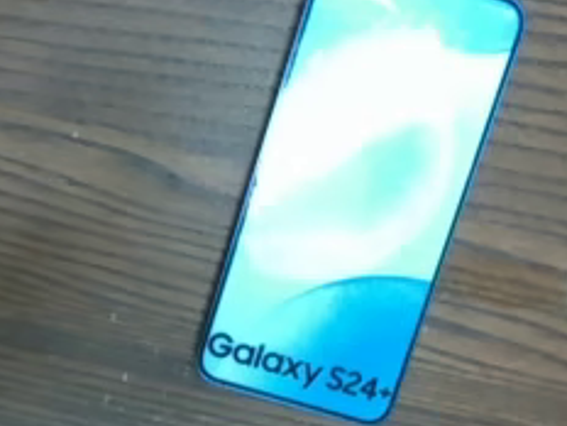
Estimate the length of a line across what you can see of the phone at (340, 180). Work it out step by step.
Physical span: about 7.3 cm
Endpoints: (260, 154), (455, 219)
Apparent span = sqrt((455 - 260)^2 + (219 - 154)^2) = 206 px
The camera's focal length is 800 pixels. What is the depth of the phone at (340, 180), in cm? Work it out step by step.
Depth = focal length * physical span / apparent span = 800 * 7.3 / 206 = 28.3 cm
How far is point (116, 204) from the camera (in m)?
0.281
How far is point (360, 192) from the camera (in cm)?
27.9
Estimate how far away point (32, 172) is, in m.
0.277
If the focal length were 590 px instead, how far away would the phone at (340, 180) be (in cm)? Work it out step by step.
Depth = focal length * physical span / apparent span = 590 * 7.3 / 206 = 20.9 cm
